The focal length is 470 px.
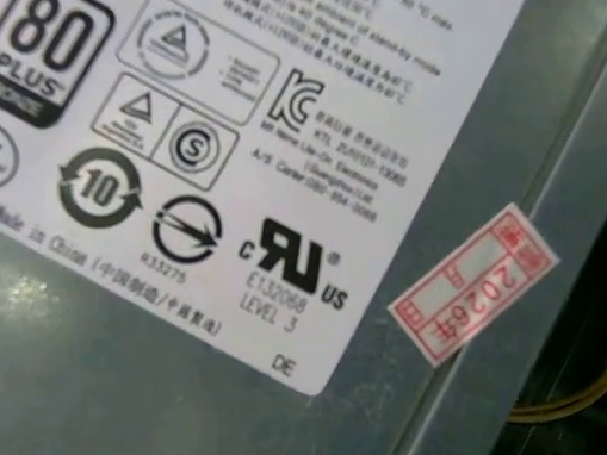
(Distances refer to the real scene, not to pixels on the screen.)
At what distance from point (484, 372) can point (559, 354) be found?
0.613 feet

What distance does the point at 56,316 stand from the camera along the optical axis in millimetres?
39

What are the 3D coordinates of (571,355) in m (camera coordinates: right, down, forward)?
(0.112, 0.054, 0.197)

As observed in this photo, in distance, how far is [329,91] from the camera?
4.3 cm

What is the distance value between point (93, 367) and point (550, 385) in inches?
8.13

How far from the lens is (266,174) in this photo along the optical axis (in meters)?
0.041

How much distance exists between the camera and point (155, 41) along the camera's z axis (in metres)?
0.041

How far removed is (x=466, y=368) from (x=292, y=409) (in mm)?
16

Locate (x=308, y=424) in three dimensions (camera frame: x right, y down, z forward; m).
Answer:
(0.000, 0.017, 0.040)

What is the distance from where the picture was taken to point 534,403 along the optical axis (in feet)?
0.642

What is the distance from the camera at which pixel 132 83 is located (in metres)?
0.041

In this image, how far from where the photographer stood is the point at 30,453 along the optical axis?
0.038m

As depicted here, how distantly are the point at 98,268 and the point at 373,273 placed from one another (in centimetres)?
2.4

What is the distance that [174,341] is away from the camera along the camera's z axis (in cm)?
3.9
